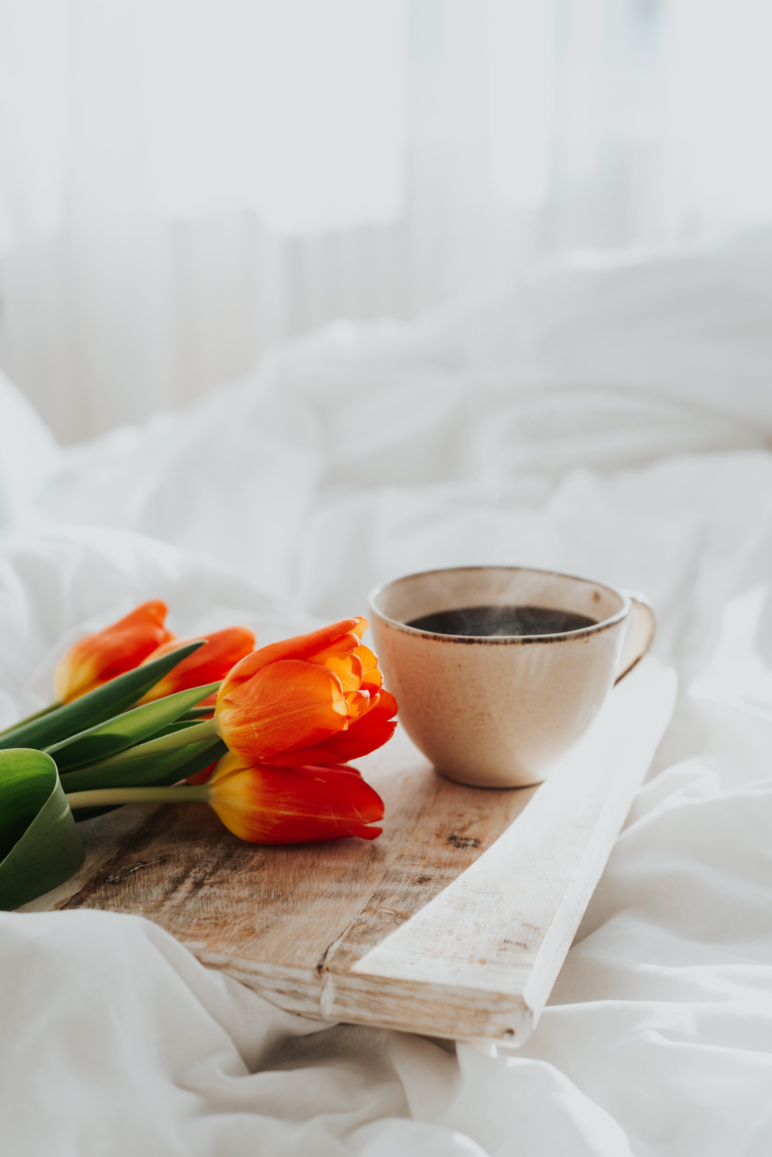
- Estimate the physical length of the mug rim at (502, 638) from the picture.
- 9.6 centimetres
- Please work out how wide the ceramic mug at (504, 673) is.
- 10.0 centimetres
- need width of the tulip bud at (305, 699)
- 4.2 centimetres
